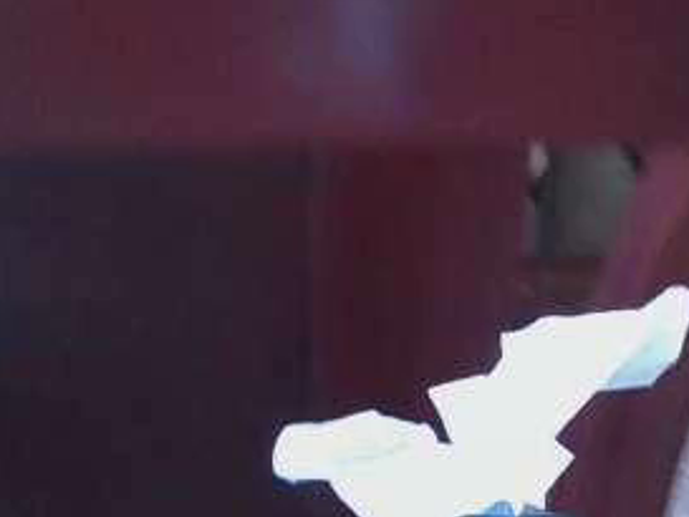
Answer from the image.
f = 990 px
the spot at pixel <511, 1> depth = 324 mm.
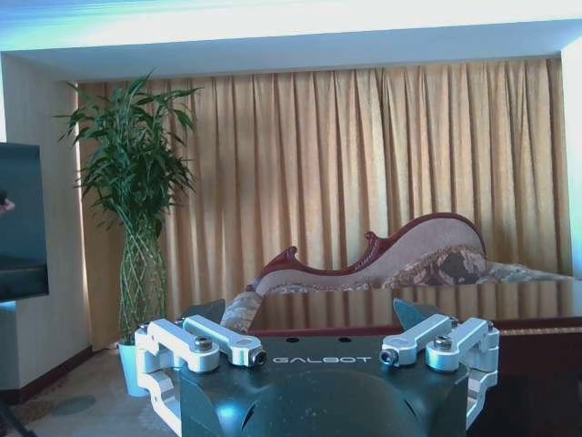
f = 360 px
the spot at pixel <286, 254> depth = 2537 mm.
